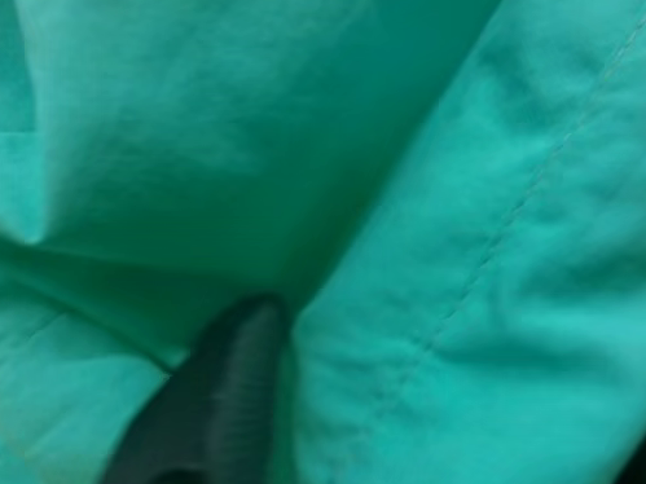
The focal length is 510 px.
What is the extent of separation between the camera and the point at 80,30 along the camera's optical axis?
6.4 cm

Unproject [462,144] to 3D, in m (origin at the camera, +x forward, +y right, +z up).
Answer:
(0.073, 0.020, 0.014)

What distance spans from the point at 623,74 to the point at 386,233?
38 millimetres

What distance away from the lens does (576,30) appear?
0.212ft

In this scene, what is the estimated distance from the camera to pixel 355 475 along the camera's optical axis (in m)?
0.071

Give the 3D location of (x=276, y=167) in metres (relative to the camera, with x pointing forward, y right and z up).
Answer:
(0.075, -0.007, 0.011)

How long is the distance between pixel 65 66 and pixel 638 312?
3.02 inches

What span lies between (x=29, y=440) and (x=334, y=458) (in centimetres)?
4.8

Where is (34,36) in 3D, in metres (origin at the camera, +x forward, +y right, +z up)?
(0.067, -0.036, 0.026)

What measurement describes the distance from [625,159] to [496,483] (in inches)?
1.66

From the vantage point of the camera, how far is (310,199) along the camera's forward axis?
82 millimetres

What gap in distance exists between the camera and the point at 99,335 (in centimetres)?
8.6

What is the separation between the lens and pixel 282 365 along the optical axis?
8.7 centimetres

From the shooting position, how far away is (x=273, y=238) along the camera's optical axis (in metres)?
0.083

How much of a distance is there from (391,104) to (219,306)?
4.3cm

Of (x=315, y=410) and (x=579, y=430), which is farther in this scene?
(x=315, y=410)

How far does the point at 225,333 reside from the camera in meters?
0.077

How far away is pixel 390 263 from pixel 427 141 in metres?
0.019

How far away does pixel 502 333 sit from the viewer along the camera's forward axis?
0.212 ft
